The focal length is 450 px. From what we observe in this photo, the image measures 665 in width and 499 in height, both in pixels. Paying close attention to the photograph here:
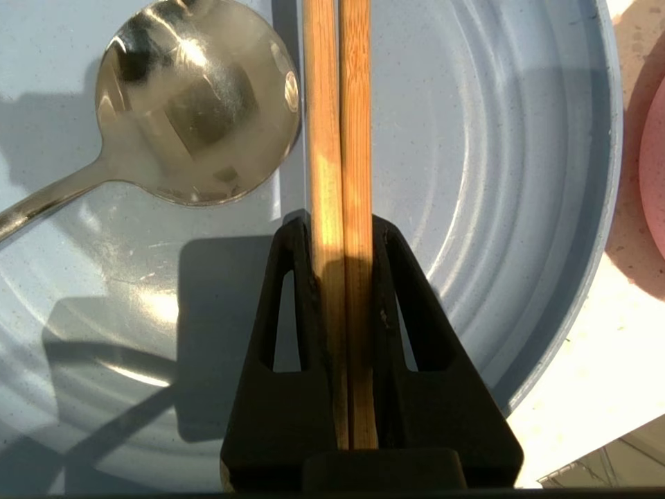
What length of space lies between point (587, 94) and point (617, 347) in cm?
8.8

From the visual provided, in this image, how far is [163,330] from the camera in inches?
5.01

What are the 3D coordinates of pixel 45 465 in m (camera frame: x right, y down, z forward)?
(-0.076, 0.057, 0.110)

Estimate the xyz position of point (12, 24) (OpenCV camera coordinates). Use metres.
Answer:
(-0.085, -0.060, 0.111)

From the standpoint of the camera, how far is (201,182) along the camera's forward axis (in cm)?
11.8

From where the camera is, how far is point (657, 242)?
14.8 centimetres

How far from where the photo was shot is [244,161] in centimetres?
11.8

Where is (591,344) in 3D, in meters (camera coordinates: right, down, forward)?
(0.087, 0.032, 0.156)

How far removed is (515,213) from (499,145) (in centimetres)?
2.0

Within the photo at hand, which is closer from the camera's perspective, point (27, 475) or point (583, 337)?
point (27, 475)

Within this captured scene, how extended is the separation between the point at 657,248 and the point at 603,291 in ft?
0.08

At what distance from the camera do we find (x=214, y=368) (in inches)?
5.11

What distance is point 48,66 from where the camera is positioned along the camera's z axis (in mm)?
115

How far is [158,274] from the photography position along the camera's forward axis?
0.12m

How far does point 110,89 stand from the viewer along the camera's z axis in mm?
111

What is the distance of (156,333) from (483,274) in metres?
0.10

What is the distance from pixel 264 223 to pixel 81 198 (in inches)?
2.04

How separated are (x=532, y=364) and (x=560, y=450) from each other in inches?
2.34

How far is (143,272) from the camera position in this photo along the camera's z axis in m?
0.12
